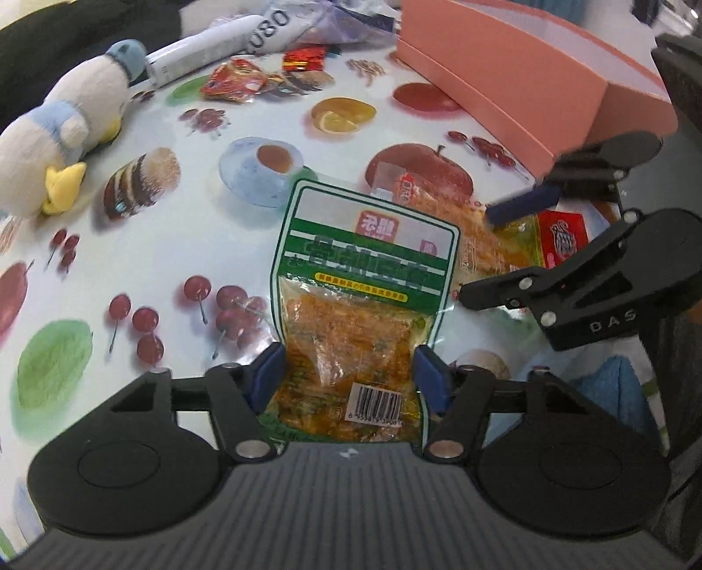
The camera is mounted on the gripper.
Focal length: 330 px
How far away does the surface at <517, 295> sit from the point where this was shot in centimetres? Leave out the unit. 15.0
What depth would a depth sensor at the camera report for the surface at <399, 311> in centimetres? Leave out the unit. 16.9
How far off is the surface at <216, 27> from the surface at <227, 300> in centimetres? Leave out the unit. 46.2
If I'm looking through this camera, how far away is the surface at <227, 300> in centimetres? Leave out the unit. 18.4
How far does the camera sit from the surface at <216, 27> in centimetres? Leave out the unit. 36.9
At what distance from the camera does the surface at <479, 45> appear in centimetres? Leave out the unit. 25.3
